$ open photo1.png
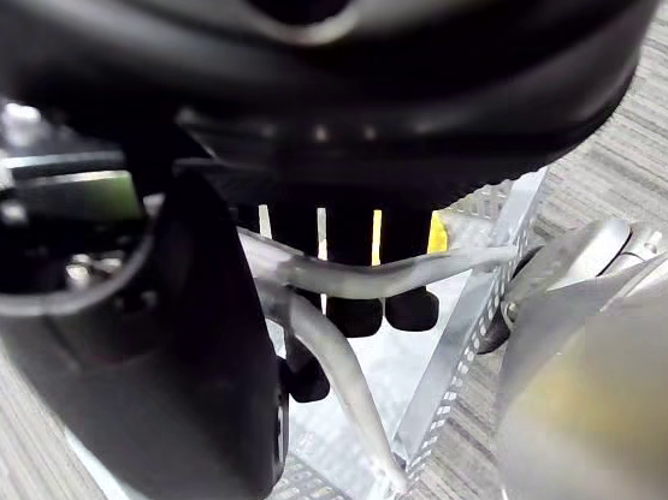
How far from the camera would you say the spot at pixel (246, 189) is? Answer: It's roughly 2.5 in from the lens.
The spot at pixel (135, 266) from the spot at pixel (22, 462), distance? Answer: That's roughly 45.7 in.
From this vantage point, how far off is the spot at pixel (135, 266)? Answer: Close to 1.8 in.
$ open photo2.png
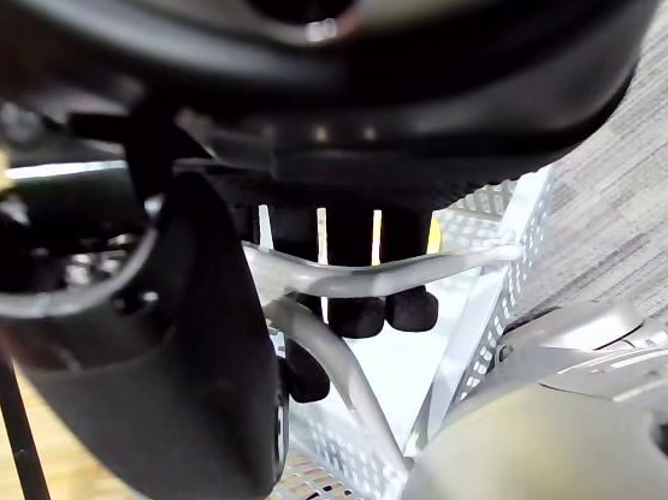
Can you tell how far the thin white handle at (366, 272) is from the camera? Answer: About 3.7 in.
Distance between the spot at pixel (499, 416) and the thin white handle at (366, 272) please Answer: I get 4.2 in.
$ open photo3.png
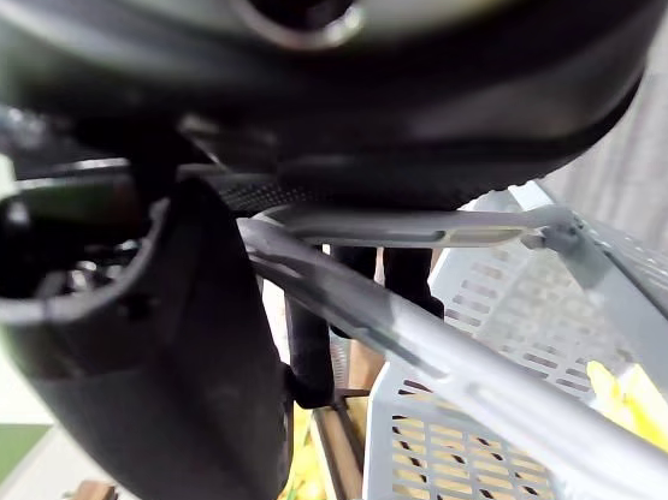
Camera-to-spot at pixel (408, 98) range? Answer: It's roughly 2.0 in from the lens.
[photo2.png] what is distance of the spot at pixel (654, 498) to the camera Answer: Approximately 3.5 in.
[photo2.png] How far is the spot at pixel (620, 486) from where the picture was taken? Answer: About 3.7 in from the camera.
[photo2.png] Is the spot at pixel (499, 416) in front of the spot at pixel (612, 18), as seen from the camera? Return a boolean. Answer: False
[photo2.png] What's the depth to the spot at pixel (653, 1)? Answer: Looks like 1.9 in.
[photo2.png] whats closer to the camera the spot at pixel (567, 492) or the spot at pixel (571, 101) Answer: The spot at pixel (571, 101) is nearer the lens.
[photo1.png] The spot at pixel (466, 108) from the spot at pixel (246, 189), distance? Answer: Roughly 1.5 in.
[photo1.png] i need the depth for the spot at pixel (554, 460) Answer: Close to 5.6 in.
